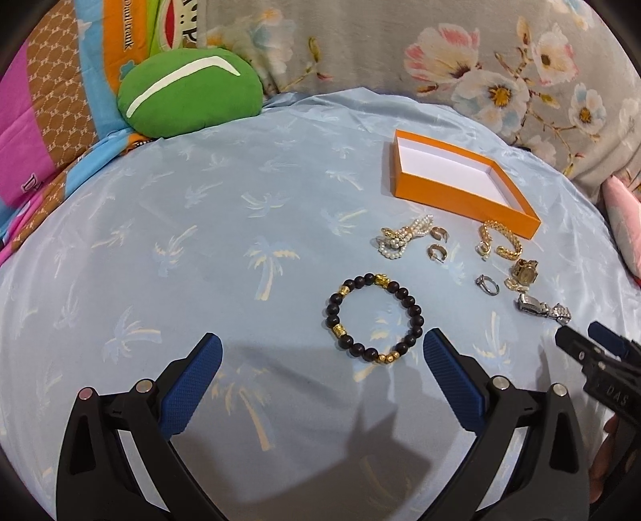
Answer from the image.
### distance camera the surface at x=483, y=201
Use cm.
23.2cm

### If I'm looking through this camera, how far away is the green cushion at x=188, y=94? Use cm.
37.1cm

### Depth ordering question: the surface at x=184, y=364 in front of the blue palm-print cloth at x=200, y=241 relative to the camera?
yes

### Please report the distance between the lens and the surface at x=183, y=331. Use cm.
13.4cm

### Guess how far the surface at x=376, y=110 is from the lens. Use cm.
47.4cm

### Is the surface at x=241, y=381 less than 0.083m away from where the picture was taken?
no

